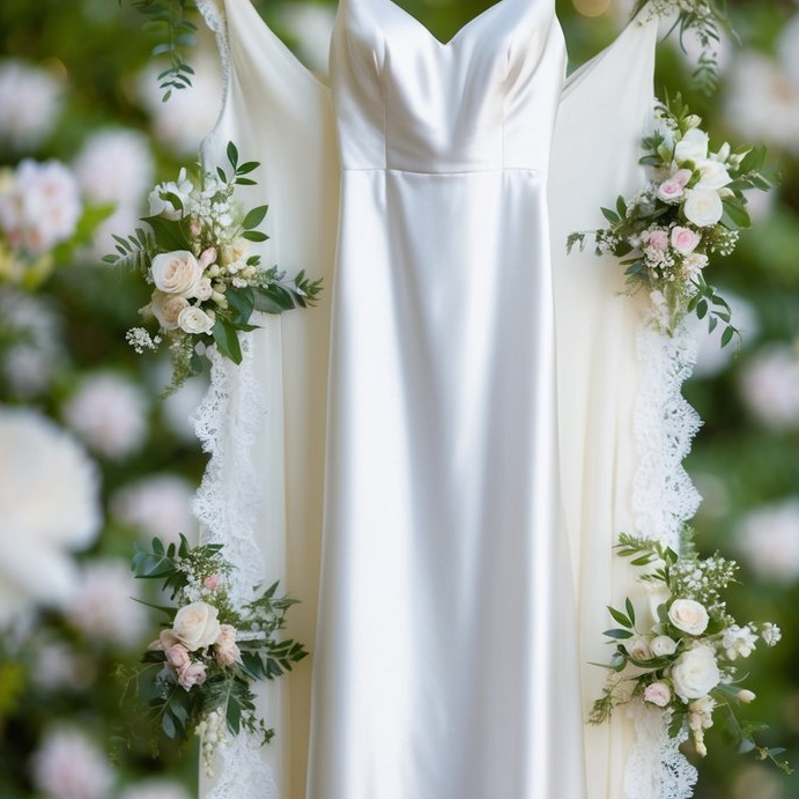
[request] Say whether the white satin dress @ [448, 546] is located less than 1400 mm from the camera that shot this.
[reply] no
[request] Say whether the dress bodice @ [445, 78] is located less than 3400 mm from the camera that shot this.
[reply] yes
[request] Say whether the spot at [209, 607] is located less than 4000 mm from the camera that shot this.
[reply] yes
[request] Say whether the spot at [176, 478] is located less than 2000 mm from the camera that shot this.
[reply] no
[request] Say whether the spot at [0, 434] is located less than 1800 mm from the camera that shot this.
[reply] yes
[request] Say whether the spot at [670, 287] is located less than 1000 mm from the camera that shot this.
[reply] no
